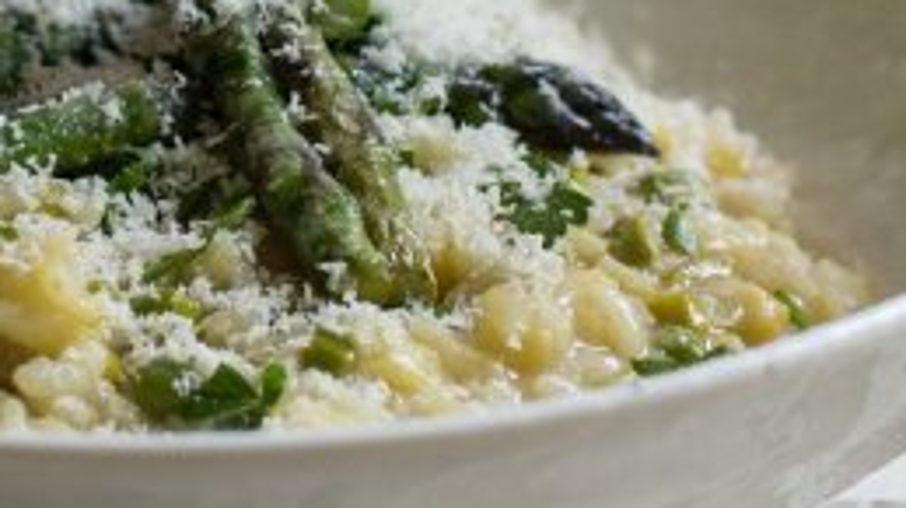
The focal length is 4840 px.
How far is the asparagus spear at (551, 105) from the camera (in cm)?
64.0
